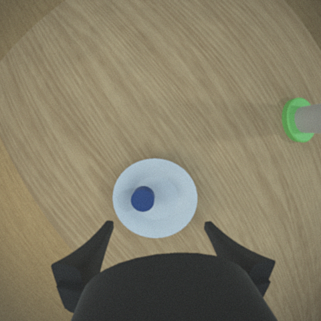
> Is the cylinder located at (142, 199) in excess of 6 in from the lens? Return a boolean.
true
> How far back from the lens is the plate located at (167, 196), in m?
The depth is 0.324 m.
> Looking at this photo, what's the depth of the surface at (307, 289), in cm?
The depth is 37.2 cm.
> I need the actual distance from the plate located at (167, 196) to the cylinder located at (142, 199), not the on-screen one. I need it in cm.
About 4.8 cm apart.
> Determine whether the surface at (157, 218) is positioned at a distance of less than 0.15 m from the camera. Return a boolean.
false
